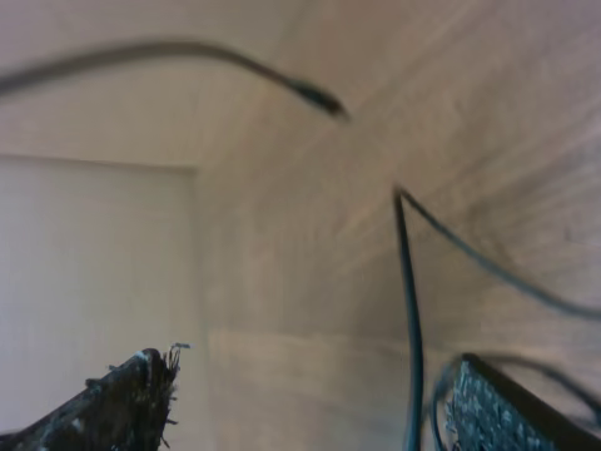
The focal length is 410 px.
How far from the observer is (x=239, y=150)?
711mm

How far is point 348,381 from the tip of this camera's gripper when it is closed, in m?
0.340

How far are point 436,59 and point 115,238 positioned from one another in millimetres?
832

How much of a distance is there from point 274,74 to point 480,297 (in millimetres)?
425

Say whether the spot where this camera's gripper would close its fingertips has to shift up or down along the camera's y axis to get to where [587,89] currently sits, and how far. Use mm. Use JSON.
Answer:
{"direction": "up", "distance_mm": 105}

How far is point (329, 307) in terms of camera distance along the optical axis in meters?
0.440

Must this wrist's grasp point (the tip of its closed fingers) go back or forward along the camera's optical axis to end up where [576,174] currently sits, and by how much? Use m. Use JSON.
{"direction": "forward", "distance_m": 0.112}

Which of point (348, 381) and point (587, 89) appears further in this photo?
point (348, 381)

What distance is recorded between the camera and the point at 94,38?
0.506 m

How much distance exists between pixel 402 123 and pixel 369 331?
18.8 centimetres

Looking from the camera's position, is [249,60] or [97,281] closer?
[249,60]

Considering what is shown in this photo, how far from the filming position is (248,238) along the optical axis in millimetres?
669

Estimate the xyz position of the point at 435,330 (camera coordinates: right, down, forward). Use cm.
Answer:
(10.1, 7.8, 30.1)

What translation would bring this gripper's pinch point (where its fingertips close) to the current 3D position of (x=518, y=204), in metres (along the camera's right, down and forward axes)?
(0.128, -0.047, 0.143)

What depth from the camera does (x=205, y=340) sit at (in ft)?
3.099

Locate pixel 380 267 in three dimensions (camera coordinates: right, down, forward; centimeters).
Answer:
(7.1, 3.7, 35.9)

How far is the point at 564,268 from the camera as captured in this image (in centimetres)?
21.4

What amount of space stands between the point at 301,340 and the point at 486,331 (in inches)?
11.02

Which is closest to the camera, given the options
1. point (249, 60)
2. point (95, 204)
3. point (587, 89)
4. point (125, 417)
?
point (125, 417)

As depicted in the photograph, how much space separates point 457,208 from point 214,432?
81.5 centimetres

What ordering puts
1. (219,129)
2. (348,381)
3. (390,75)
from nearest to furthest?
1. (390,75)
2. (348,381)
3. (219,129)

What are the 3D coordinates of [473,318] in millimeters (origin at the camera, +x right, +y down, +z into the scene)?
(117, 63, 268)

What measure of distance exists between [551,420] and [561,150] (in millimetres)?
197

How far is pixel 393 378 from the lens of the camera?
1.133 ft

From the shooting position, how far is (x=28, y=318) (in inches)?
32.60

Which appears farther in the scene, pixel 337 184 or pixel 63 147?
pixel 63 147

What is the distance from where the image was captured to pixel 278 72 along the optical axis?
0.555m
